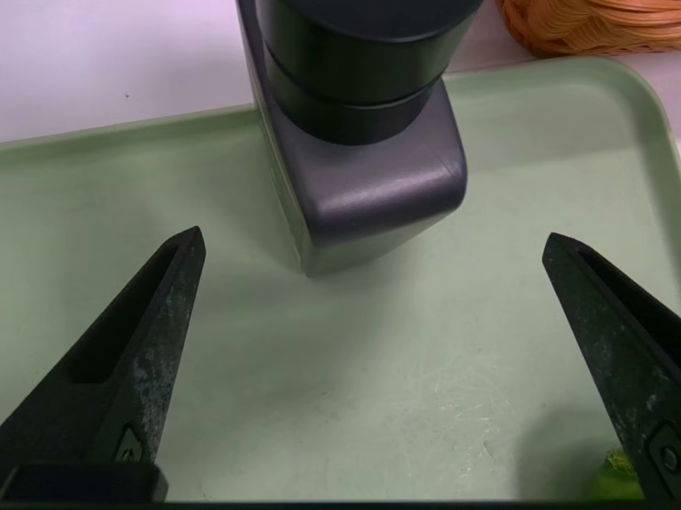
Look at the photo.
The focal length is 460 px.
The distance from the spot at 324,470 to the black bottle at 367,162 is 13.4 cm.
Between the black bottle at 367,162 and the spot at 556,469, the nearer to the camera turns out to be the black bottle at 367,162.
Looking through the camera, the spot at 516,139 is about 20.4 cm away.
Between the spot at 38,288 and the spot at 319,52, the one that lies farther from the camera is the spot at 38,288.
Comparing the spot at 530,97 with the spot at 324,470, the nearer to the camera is the spot at 324,470.
